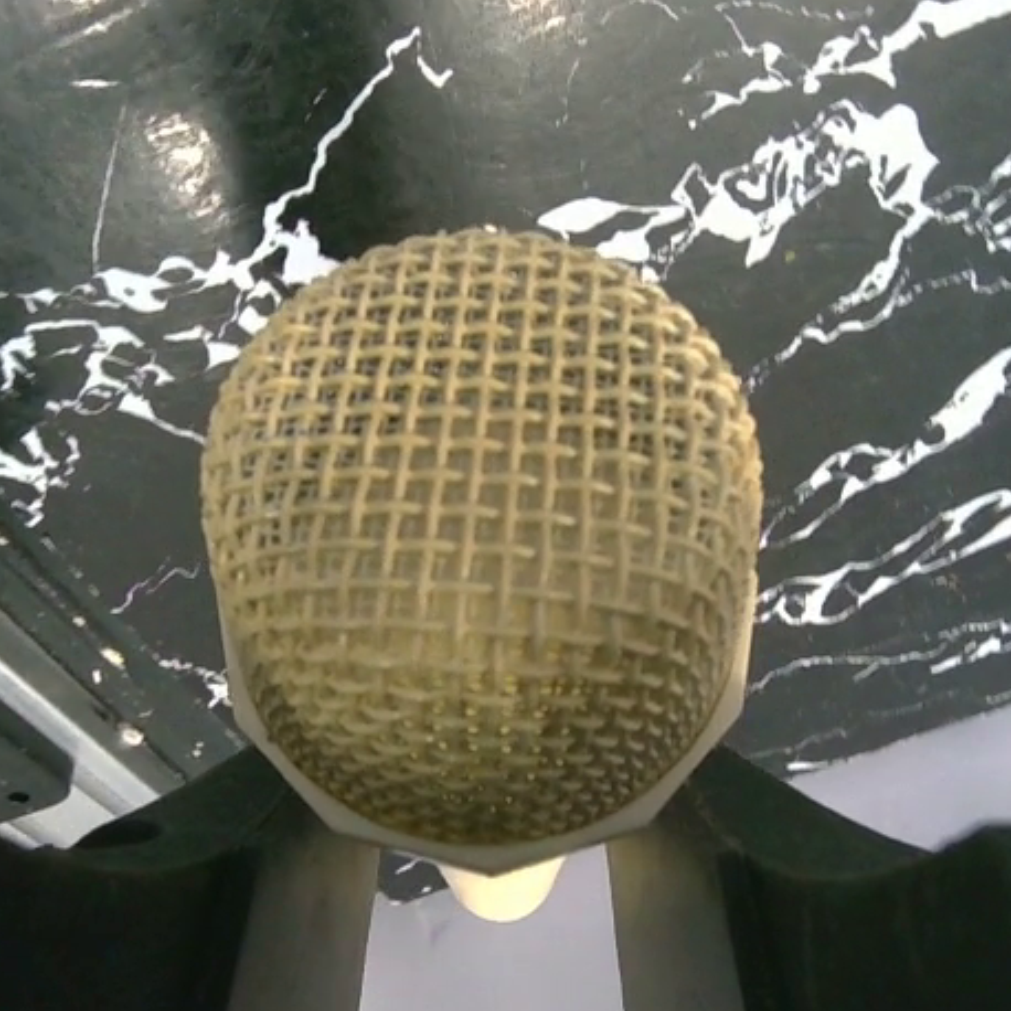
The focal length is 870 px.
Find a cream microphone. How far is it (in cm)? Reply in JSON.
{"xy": [482, 471], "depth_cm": 7.1}
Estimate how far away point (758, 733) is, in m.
0.340
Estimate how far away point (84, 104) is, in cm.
14.4
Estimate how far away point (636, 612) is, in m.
0.071
